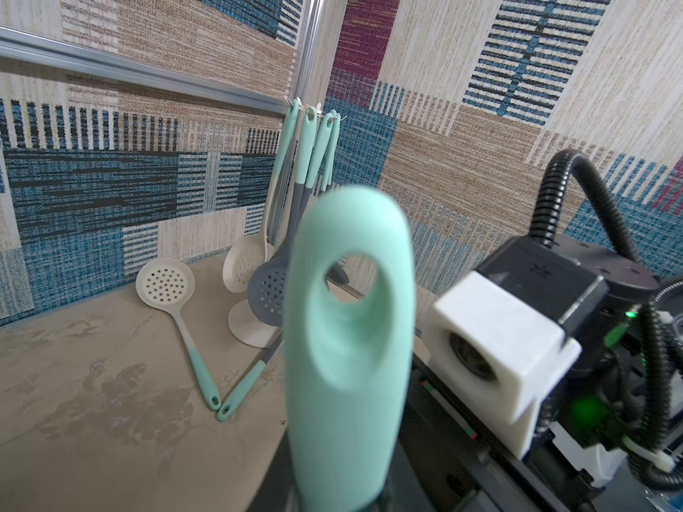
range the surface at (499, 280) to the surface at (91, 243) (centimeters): 65.9
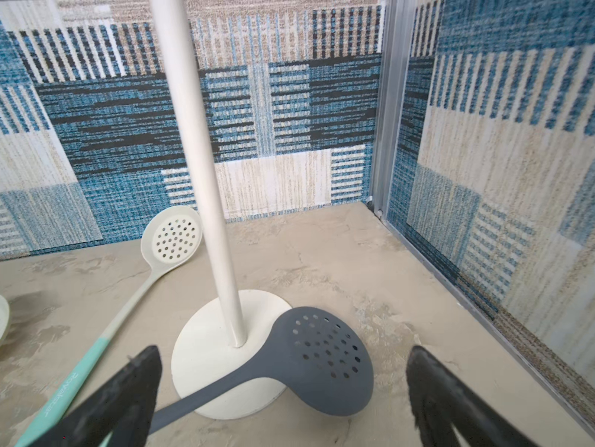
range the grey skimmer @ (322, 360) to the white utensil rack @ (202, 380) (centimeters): 12.3
